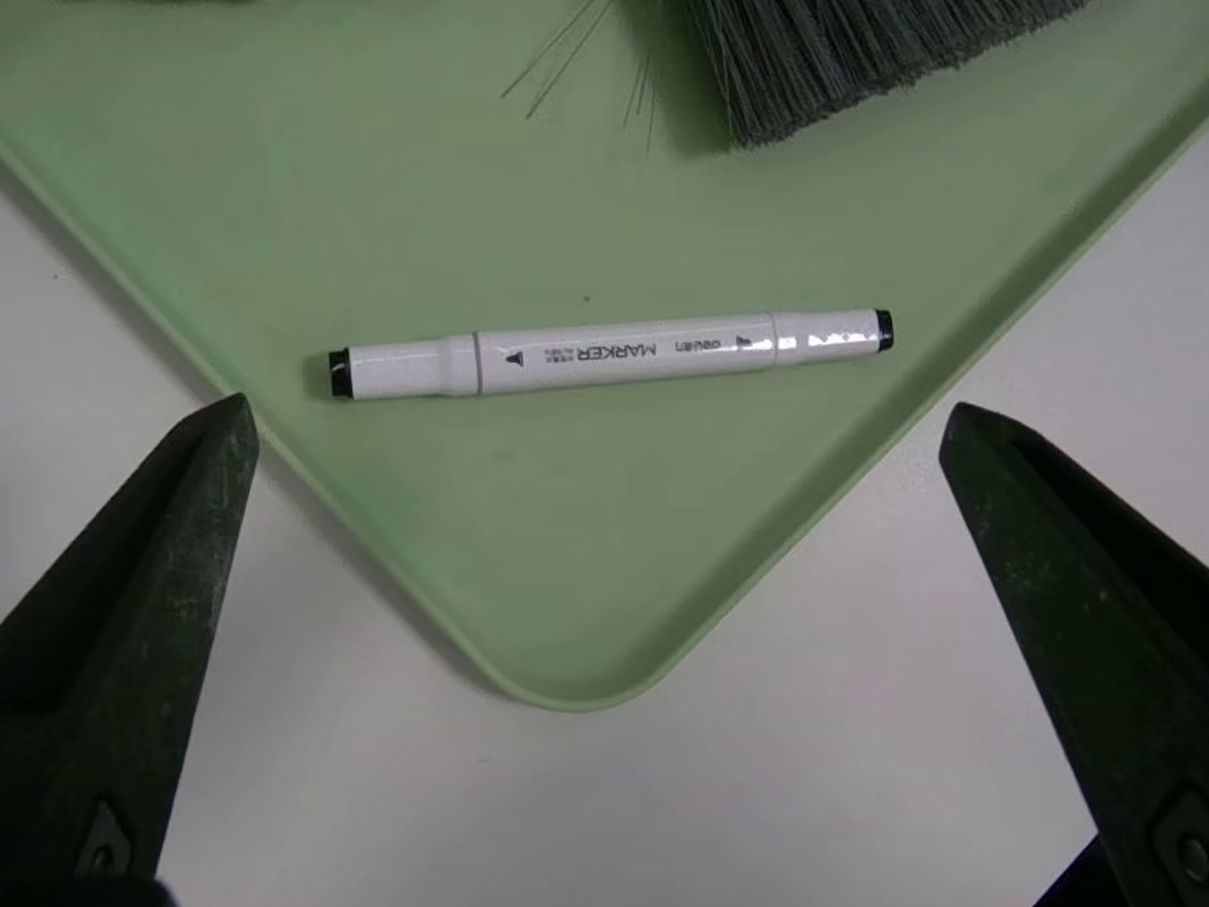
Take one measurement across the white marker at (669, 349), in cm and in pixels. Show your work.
True size ~ 15.0 cm
Opposite edges: (330, 374), (893, 334)
Apparent size = sqrt((893 - 330)**2 + (374 - 334)**2) = 564 px
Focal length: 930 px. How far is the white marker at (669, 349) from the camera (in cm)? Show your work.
Depth = focal length * true size / apparent size = 930 * 15.0 / 564 = 24.7 cm
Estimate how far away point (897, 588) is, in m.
0.27
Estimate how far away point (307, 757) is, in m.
0.24
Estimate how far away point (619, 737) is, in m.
0.26
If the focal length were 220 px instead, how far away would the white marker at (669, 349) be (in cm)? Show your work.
Depth = focal length * true size / apparent size = 220 * 15.0 / 564 = 5.9 cm
